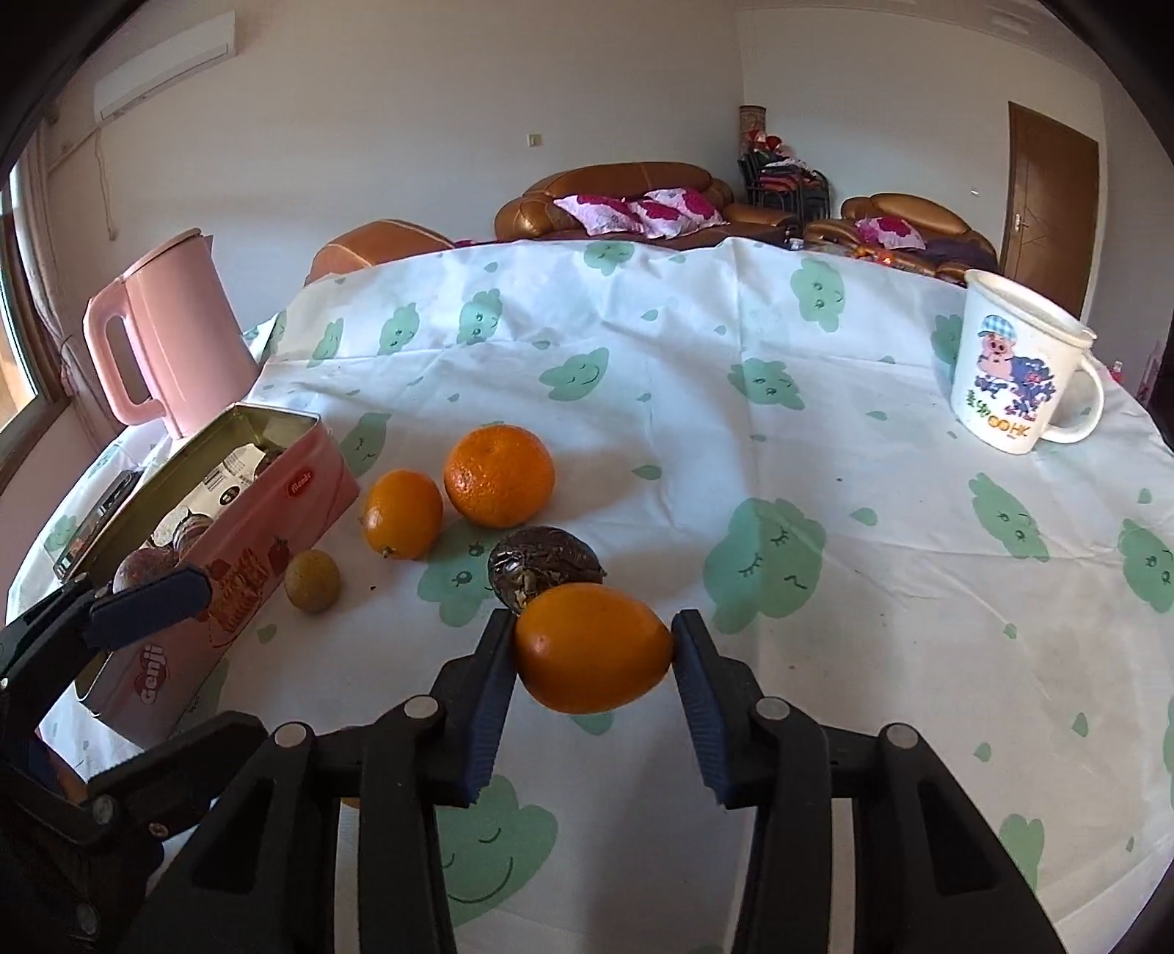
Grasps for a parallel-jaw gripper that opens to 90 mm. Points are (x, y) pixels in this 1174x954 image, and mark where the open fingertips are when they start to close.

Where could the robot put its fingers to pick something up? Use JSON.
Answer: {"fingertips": [[456, 570], [558, 440]]}

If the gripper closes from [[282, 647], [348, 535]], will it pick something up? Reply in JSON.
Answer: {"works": true}

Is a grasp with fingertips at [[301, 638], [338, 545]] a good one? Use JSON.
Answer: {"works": true}

